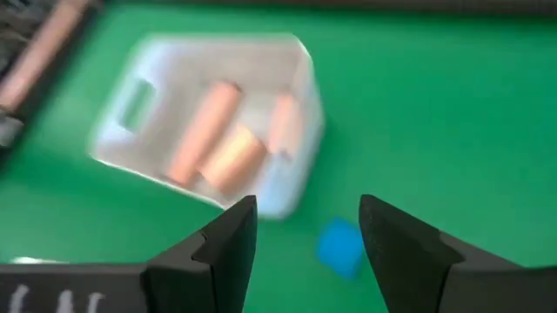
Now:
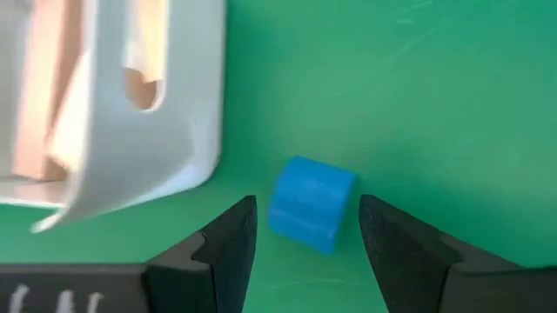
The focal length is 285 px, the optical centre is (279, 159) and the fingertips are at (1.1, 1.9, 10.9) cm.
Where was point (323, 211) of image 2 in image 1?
[348, 250]
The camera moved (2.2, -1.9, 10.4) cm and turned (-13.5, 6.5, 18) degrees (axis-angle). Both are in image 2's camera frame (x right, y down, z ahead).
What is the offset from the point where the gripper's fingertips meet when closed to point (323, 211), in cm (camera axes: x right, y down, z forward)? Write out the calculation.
Match in image 1: (348, 250)
Lens distortion: small
Corrected for the turn = (348, 250) rotated by (13.5, -6.5, -18) degrees = (326, 161)
Parallax in y = 161 - 211 = -50 px
Pixels from centre = 161 - 159 = 2 px
Depth = (focal length × move down - pixels from centre × move ahead) / parallax = (285 × (-1.9) - 2 × 10.4) / (-50) = (-541.5 - 20.8) / (-50) = -562.3 / (-50) = 11.2 cm
Right of the camera = (x - centre x) × depth / focal length = (323 - 279) × 11.2 / 285 = 1.7 cm
Down from the camera = (y - centre y) × depth / focal length = (211 - 159) × 11.2 / 285 = 2.0 cm
From the fingertips = (right, down, depth) - fingertips = (1.7, 2.0, 11.2) - (1.1, 1.9, 10.9) = (0.6, 0.1, 0.3) cm
Would closing now pinch that exact spot? yes
